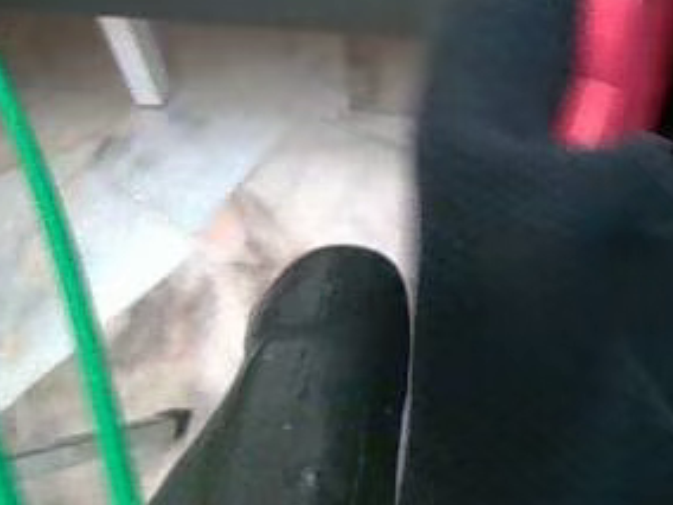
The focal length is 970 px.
How far is the spot at pixel [560, 34] from me, looking through this camera, in centimeters? Answer in a sentence.
Answer:
The spot at pixel [560, 34] sits 10.4 centimeters from the camera.
Looking at this photo, what's the depth of the spot at pixel [24, 380], in centimeters? Answer in a sentence.
Answer:
Relative to the camera, the spot at pixel [24, 380] sits at a depth of 101.7 centimeters.
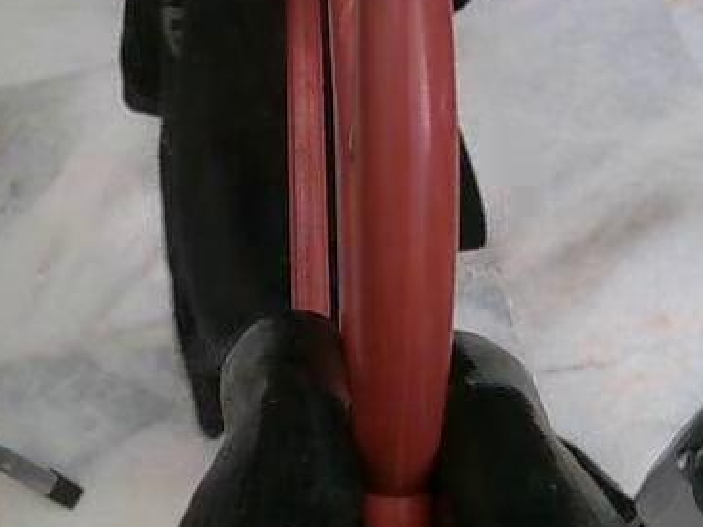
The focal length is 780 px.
How far is the spot at pixel [110, 470] from me, looking through this camera, in centimeters? Answer in a sentence.
Answer:
The spot at pixel [110, 470] sits 73.4 centimeters from the camera.
Looking at this photo, what's the depth of the spot at pixel [382, 10], in centimeters? Answer in a sentence.
Answer:
Relative to the camera, the spot at pixel [382, 10] sits at a depth of 6.5 centimeters.
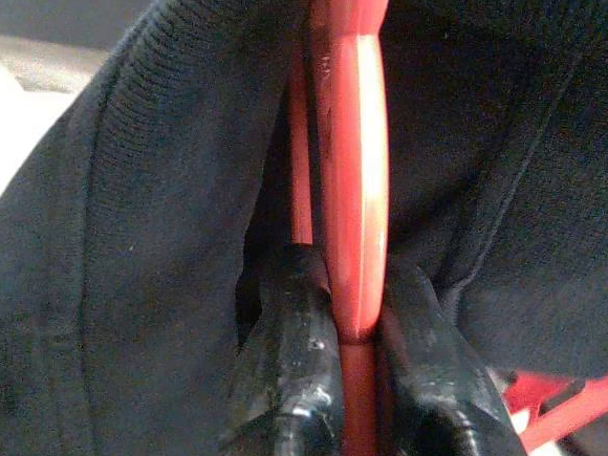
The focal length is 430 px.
How far is the spot at pixel [422, 246] from me, looking through this camera, in centimeters? Answer in a sentence.
Answer:
The spot at pixel [422, 246] sits 11.3 centimeters from the camera.
Looking at this photo, what's the depth of the spot at pixel [49, 246], in centimeters? Answer in a sentence.
Answer:
Relative to the camera, the spot at pixel [49, 246] sits at a depth of 9.5 centimeters.
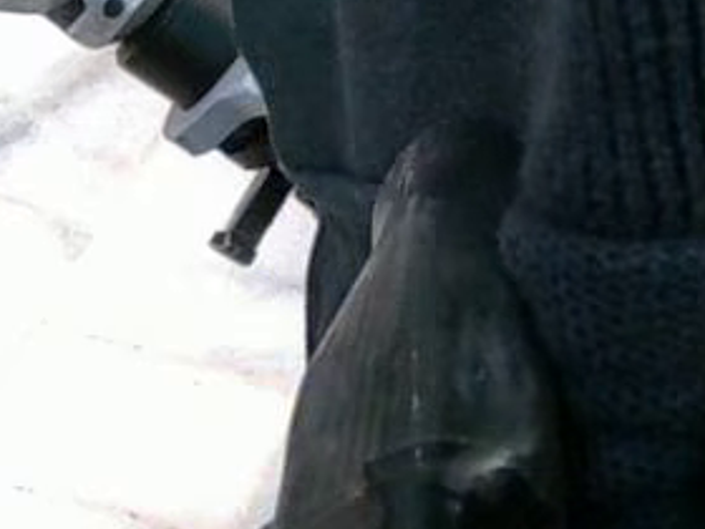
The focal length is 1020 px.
How far is the spot at pixel [101, 482] from me, looking through this camera, in centimeters? Answer in a sentence.
Answer:
The spot at pixel [101, 482] sits 92.8 centimeters from the camera.
Looking at this photo, what's the depth of the spot at pixel [655, 525], in centimeters? Answer in a sentence.
Answer:
Relative to the camera, the spot at pixel [655, 525] sits at a depth of 6.2 centimeters.
